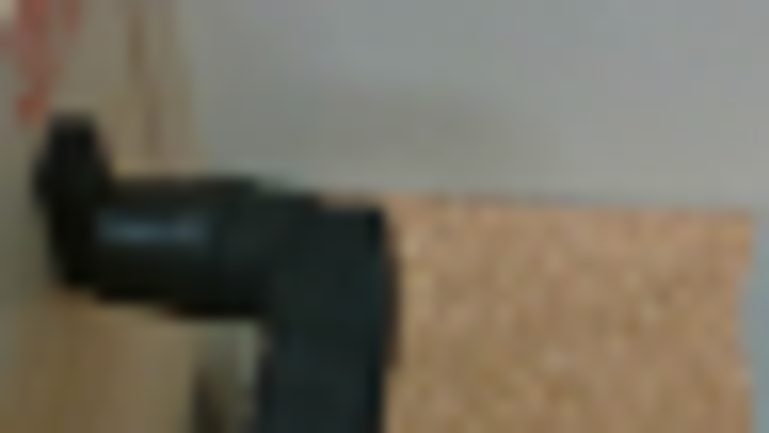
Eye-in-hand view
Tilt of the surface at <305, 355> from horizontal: 5°
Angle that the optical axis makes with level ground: 47°
